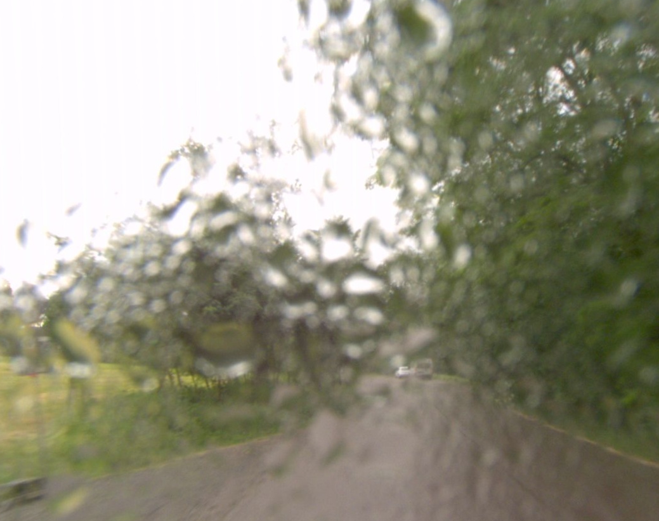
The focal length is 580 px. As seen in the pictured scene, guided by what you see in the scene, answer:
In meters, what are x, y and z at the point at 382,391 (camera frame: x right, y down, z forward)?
(4.30, 10.39, 45.04)

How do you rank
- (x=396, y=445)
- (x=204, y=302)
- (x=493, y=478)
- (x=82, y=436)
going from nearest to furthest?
(x=493, y=478), (x=82, y=436), (x=396, y=445), (x=204, y=302)

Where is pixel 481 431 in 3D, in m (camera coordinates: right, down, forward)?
(3.95, 4.37, 14.31)

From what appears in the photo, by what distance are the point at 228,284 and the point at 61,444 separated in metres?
9.16

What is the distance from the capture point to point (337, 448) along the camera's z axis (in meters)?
11.7

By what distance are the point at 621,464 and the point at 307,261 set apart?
19.6 m

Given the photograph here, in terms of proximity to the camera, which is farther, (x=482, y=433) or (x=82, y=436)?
(x=482, y=433)

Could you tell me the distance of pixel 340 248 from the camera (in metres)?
29.6

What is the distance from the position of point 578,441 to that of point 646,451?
3.21m

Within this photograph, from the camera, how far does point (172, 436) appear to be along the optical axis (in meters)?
12.6

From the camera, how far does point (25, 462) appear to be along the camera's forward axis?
10179 millimetres

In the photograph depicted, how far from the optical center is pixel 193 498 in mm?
7537

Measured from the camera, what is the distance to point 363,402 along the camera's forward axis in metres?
33.7

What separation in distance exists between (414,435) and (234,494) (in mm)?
7248

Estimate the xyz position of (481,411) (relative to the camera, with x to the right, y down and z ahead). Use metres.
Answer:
(5.54, 5.44, 20.26)

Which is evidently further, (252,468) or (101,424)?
(101,424)

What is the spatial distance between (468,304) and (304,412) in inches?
309

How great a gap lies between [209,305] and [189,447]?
6.31 m

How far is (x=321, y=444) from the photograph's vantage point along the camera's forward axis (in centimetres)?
1237

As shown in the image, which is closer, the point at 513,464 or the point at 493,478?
the point at 493,478

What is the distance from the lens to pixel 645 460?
8582 mm

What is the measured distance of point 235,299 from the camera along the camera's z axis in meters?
22.4

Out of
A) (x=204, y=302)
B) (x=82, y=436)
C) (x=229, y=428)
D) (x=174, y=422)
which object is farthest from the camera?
(x=204, y=302)
